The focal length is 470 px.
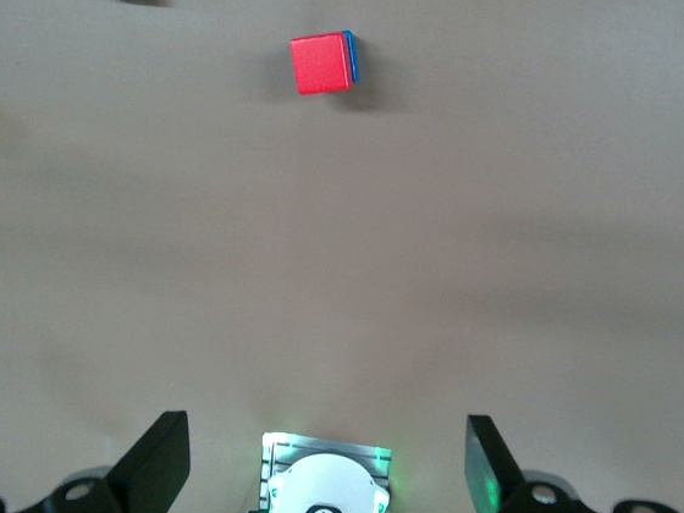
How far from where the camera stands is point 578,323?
599 millimetres

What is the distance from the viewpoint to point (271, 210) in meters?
0.587

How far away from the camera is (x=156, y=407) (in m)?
0.713

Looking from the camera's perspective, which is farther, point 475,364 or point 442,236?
point 475,364

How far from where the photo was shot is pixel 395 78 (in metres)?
0.520

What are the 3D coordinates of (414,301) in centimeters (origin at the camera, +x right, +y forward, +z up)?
(9.5, 61.1, -5.8)

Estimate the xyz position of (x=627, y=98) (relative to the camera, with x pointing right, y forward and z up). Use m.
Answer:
(0.314, 0.501, 0.174)

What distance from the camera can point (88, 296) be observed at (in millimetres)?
656

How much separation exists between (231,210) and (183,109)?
0.129 metres

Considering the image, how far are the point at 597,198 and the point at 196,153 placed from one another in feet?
1.576

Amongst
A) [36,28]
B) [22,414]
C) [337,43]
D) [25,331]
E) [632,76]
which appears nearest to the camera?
[337,43]

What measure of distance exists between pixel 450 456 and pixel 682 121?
53.3 centimetres

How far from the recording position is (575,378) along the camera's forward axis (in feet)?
2.059

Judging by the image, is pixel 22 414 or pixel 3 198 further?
pixel 22 414

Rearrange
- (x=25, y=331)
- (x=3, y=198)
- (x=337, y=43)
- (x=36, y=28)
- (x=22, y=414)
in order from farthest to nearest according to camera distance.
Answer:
(x=22, y=414)
(x=25, y=331)
(x=3, y=198)
(x=36, y=28)
(x=337, y=43)

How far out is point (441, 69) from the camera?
0.511 m

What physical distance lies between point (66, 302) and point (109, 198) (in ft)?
0.563

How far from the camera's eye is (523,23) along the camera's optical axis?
48.7 cm

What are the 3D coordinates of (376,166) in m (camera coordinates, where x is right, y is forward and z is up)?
(0.041, 0.556, 0.106)

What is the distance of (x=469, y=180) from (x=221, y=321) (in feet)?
1.228

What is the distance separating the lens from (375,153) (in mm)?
550

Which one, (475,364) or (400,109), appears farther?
(475,364)

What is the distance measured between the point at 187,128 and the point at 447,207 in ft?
1.055
